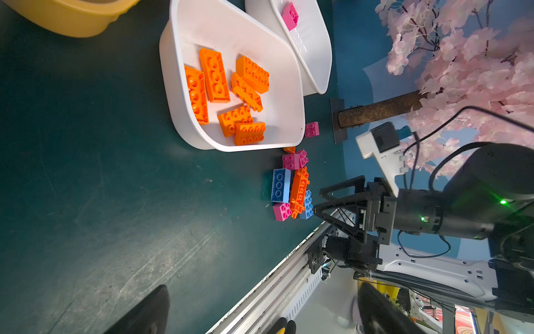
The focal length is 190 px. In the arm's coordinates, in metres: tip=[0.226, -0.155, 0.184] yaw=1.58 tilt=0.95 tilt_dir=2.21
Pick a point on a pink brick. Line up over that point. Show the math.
Pink brick: at (280, 208)
Going straight down, the gripper lands at: (145, 238)
Error right in the picture ≈ 0.237 m
Error up in the picture ≈ 0.015 m
Picture right, in the arm's axes = (cos(yaw), sin(yaw)) = (cos(1.58), sin(1.58)) = (-0.009, 1.000)
Picture up, in the arm's axes = (-sin(yaw), cos(yaw)) = (-1.000, -0.009)
Move = error right × picture right + error up × picture up = 0.237 × (-0.009, 1.000) + 0.015 × (-1.000, -0.009) = (-0.017, 0.237) m
Goal = tip + move = (0.226, -0.155) + (-0.017, 0.237) = (0.209, 0.082) m
Distance to move = √((-0.017)² + 0.237²) = 0.238 m
Lined up already (within 0.02 m)? 0.238 ≥ 0.02, so no
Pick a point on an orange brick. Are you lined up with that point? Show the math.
Orange brick: at (210, 57)
Going straight down, the gripper lands at: (145, 238)
Error right in the picture ≈ 0.072 m
Error up in the picture ≈ 0.222 m
Picture right, in the arm's axes = (cos(yaw), sin(yaw)) = (cos(1.58), sin(1.58)) = (-0.009, 1.000)
Picture up, in the arm's axes = (-sin(yaw), cos(yaw)) = (-1.000, -0.009)
Move = error right × picture right + error up × picture up = 0.072 × (-0.009, 1.000) + 0.222 × (-1.000, -0.009) = (-0.223, 0.070) m
Goal = tip + move = (0.226, -0.155) + (-0.223, 0.070) = (0.003, -0.085) m
Distance to move = √((-0.223)² + 0.070²) = 0.234 m
Lined up (within 0.02 m)? 0.234 ≥ 0.02, so no
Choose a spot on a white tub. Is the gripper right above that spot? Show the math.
White tub: at (206, 23)
Going straight down, the gripper lands at: (145, 238)
Error right in the picture ≈ 0.056 m
Error up in the picture ≈ 0.248 m
Picture right, in the arm's axes = (cos(yaw), sin(yaw)) = (cos(1.58), sin(1.58)) = (-0.009, 1.000)
Picture up, in the arm's axes = (-sin(yaw), cos(yaw)) = (-1.000, -0.009)
Move = error right × picture right + error up × picture up = 0.056 × (-0.009, 1.000) + 0.248 × (-1.000, -0.009) = (-0.249, 0.054) m
Goal = tip + move = (0.226, -0.155) + (-0.249, 0.054) = (-0.023, -0.101) m
Distance to move = √((-0.249)² + 0.054²) = 0.255 m
Lined up (within 0.02 m)? 0.255 ≥ 0.02, so no
